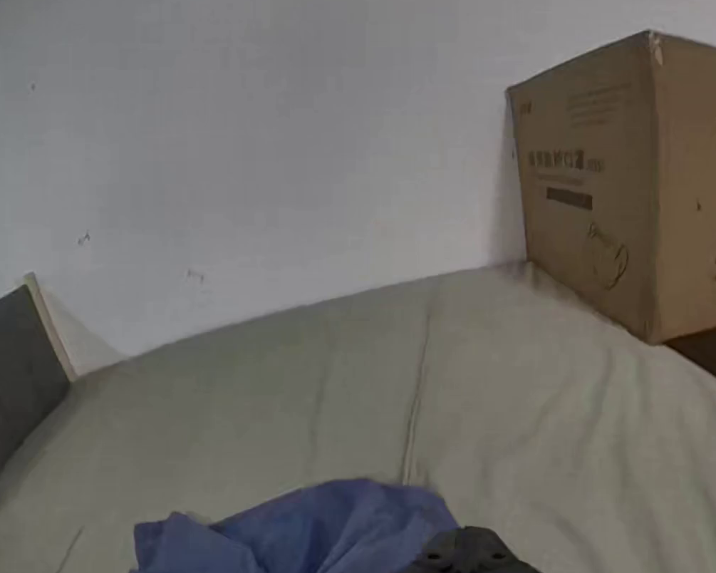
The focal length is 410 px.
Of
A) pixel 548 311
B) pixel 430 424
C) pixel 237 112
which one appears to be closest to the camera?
pixel 430 424

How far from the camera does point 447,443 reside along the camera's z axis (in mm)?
435

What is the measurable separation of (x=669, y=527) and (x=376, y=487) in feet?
0.950

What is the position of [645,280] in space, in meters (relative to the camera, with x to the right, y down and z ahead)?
(0.442, -0.027, 0.525)

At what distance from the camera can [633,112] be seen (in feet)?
1.570

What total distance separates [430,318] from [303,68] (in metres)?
0.716

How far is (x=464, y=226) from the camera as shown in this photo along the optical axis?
1.084 m

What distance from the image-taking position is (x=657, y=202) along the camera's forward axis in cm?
46.9

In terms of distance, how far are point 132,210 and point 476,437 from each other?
1088 millimetres

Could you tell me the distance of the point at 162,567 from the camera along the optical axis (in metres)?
0.330

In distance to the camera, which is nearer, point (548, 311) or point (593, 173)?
point (593, 173)

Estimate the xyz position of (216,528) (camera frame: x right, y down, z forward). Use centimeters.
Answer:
(-17.5, 25.8, 39.2)

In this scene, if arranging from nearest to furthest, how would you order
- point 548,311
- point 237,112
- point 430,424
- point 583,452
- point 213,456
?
point 583,452 → point 430,424 → point 213,456 → point 548,311 → point 237,112

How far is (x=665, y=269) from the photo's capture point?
1.609 ft

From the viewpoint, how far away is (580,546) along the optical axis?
25.2 centimetres

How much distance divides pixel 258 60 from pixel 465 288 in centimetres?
79.7

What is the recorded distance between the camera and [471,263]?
111.0 cm

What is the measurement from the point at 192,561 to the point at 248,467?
17.2 cm

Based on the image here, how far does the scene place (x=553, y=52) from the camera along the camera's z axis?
93.2cm

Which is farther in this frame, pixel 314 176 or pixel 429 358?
pixel 314 176

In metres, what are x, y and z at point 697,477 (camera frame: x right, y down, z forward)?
(0.328, 0.179, 0.266)

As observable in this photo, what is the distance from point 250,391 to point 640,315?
691 mm

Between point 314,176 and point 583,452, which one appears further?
point 314,176
